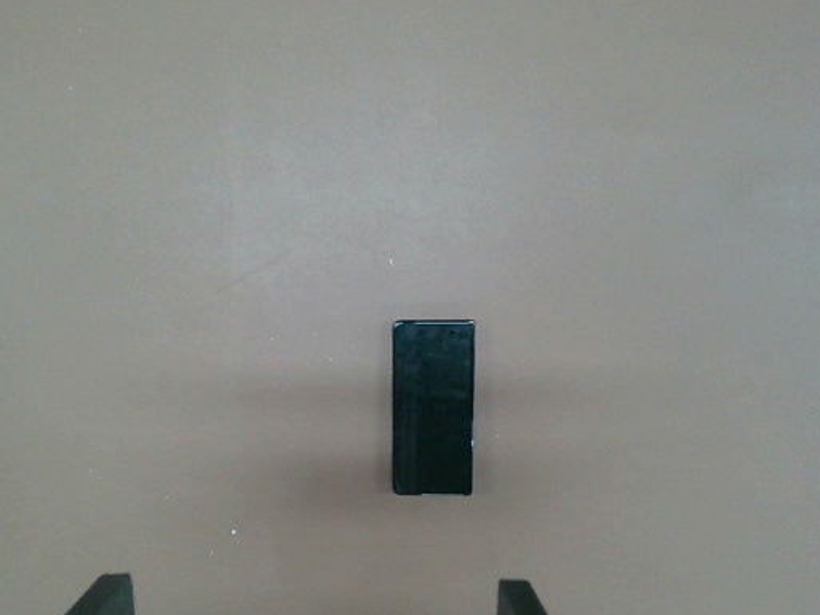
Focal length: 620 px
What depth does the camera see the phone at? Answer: Looks like 54.3 centimeters.
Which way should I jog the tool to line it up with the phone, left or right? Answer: Right.
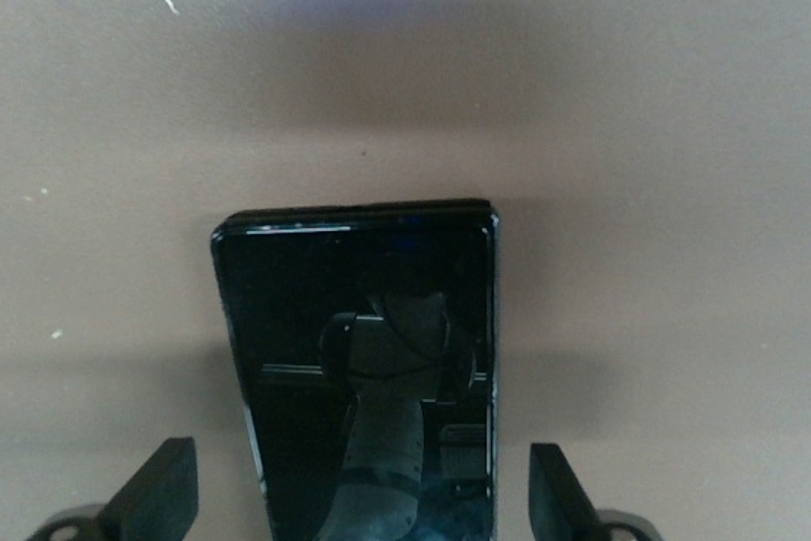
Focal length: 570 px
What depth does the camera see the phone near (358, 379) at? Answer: Looks like 15.3 centimeters.
